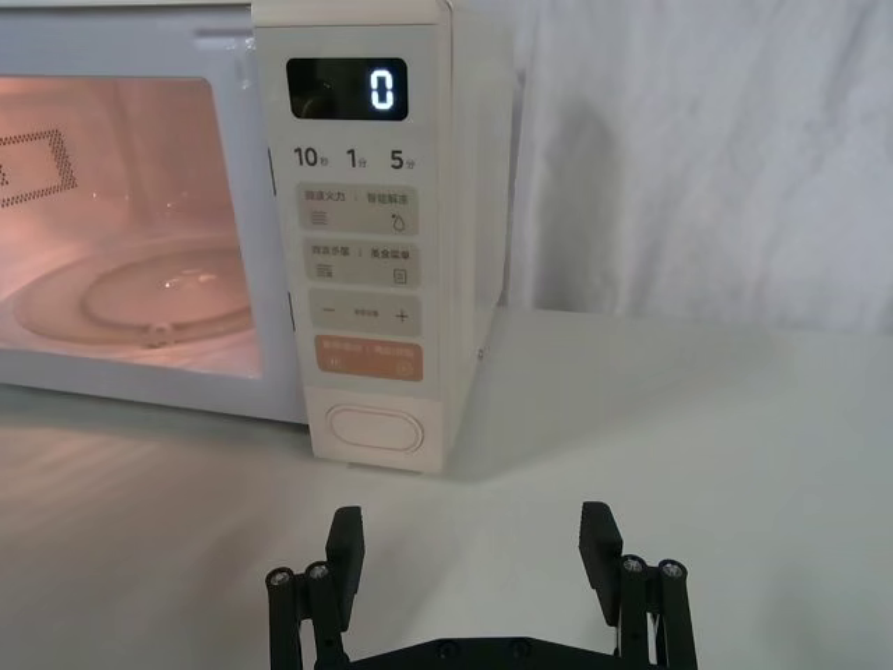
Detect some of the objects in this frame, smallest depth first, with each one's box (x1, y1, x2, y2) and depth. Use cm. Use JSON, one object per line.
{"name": "white microwave oven", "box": [0, 0, 512, 470], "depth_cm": 26.2}
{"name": "glass turntable plate", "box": [13, 239, 253, 348], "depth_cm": 46.3}
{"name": "white curtain", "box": [479, 0, 893, 332], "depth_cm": 53.1}

